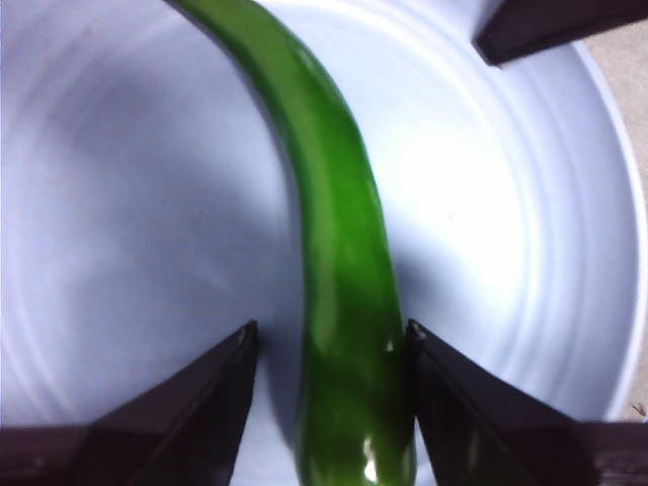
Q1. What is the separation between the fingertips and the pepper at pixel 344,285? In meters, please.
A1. 0.023 m

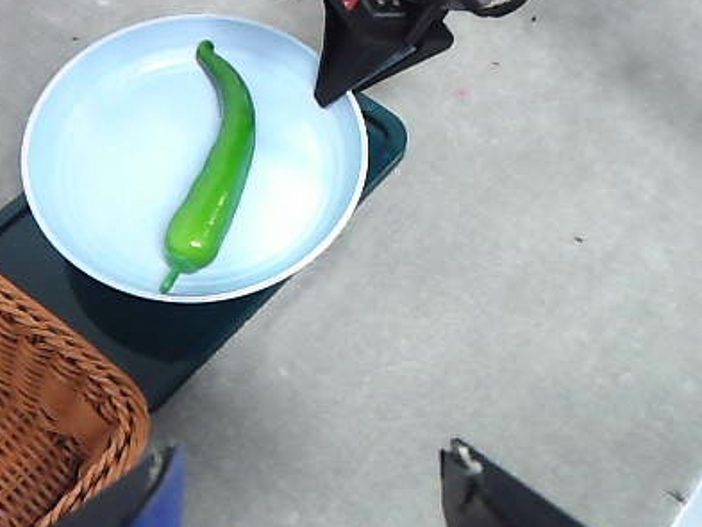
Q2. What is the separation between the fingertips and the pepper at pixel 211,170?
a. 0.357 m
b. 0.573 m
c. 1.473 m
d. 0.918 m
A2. a

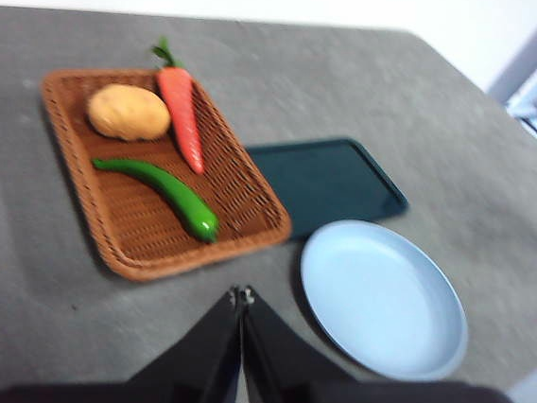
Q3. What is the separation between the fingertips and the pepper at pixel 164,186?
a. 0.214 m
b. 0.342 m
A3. b

